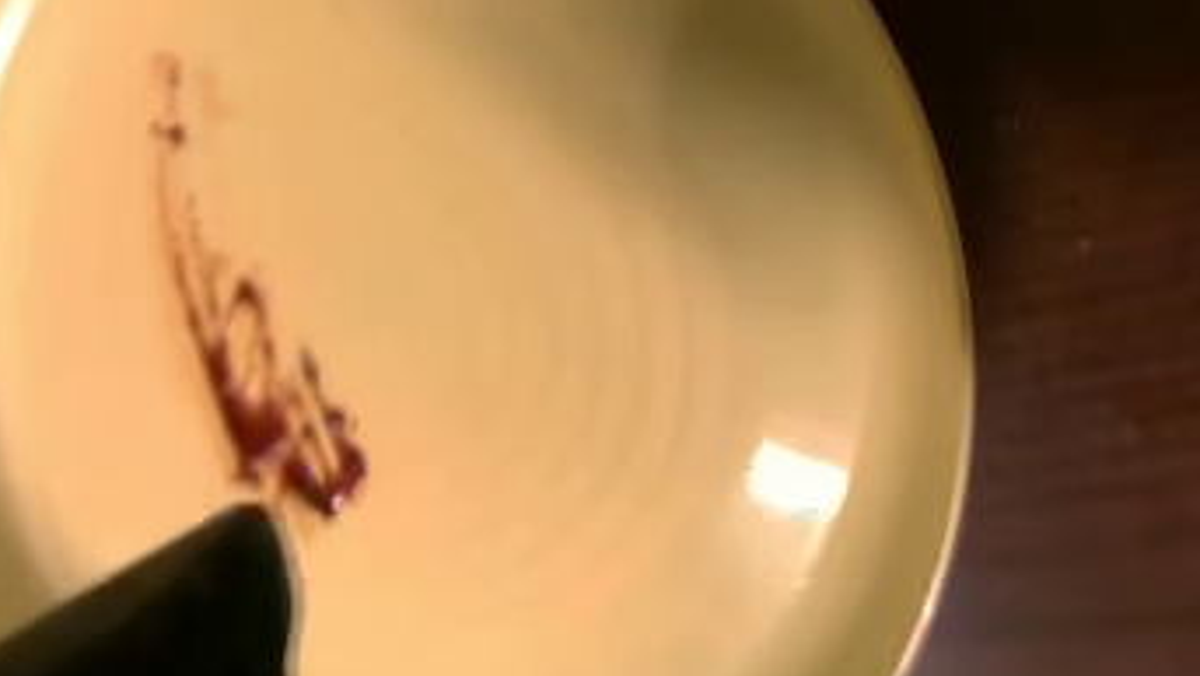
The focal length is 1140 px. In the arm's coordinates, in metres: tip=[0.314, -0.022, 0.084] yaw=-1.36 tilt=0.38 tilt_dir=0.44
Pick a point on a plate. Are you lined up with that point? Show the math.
Plate: pixel (379, 201)
Where the gripper would land: (798, 409)
Gap right in the image ≈ -0.067 m
Gap up in the image ≈ 0.029 m
Image right, in the arm's axes = (cos(yaw), sin(yaw)) = (cos(-1.36), sin(-1.36)) = (0.209, -0.978)
Image up, in the arm's axes = (-sin(yaw), cos(yaw)) = (0.978, 0.209)
Move = gap right * image right + gap up * image up = -0.067 * (0.209, -0.978) + 0.029 * (0.978, 0.209) = (0.014, 0.072) m
Goal = tip + move = (0.314, -0.022) + (0.014, 0.072) = (0.328, 0.050) m
Length of the move = sqrt(0.014^2 + 0.072^2) = 0.073 m
Lined up (within 0.02 m)? 0.073 >= 0.02, so no
